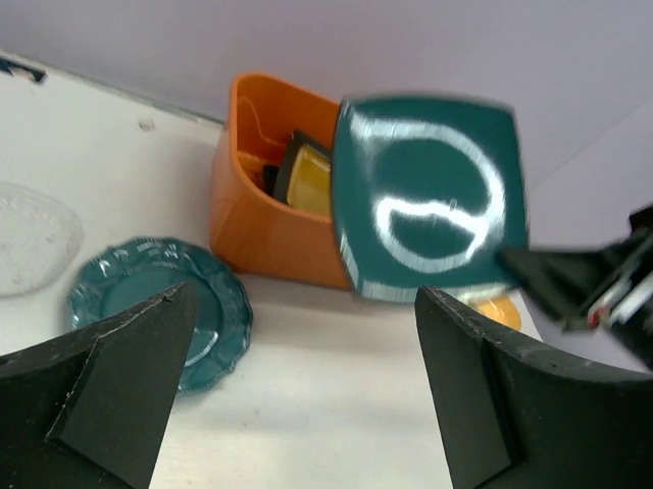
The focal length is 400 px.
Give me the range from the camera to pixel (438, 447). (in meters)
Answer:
about 0.556 meters
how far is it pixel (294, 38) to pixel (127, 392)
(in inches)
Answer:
about 26.3 inches
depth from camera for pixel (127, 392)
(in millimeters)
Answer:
about 99 millimeters
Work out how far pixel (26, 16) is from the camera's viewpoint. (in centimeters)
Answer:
about 58.3 centimeters
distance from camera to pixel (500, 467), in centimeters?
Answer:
about 8.0 centimeters
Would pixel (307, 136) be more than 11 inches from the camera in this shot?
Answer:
yep
